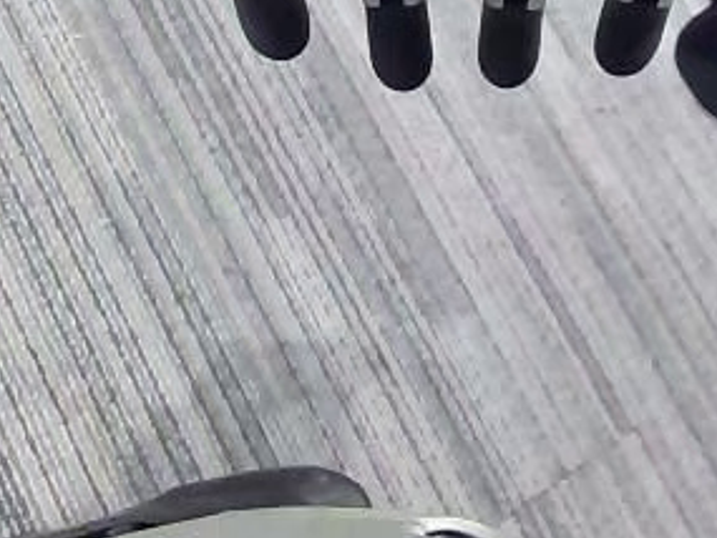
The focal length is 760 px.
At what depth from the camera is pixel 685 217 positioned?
1.438ft

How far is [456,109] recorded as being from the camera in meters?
0.430

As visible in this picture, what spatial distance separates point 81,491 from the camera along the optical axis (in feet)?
1.138

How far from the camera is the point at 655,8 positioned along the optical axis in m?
0.157

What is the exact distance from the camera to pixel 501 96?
1.431 ft

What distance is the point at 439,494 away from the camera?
14.52 inches

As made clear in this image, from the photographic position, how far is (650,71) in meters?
0.460
